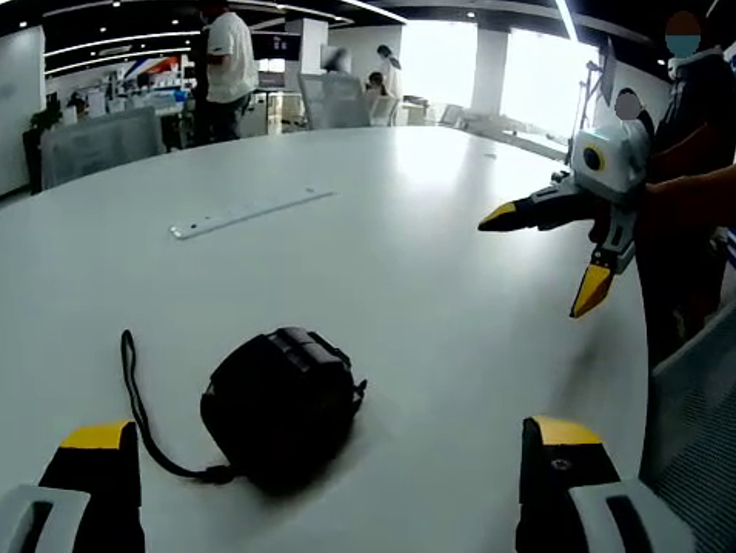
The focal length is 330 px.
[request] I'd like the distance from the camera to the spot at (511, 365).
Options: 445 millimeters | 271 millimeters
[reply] 271 millimeters
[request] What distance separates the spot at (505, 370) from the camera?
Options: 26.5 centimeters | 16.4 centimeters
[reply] 26.5 centimeters
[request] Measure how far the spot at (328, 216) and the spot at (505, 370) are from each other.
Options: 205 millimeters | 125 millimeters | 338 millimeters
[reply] 338 millimeters
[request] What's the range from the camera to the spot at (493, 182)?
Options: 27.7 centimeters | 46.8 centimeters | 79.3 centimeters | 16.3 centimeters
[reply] 79.3 centimeters
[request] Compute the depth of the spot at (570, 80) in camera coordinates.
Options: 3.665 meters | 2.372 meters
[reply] 3.665 meters
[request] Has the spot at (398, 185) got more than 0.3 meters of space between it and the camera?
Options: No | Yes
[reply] Yes
